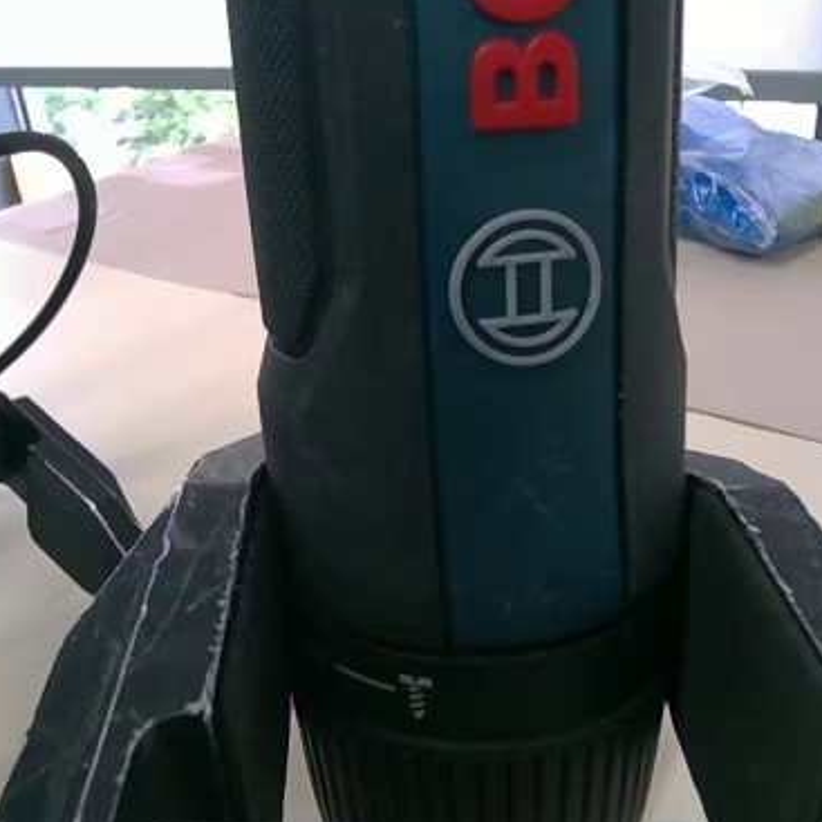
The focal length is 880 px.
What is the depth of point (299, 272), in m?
0.068
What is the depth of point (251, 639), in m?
0.067
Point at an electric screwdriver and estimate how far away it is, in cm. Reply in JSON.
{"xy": [455, 1], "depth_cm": 6.0}
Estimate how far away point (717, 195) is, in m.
0.495
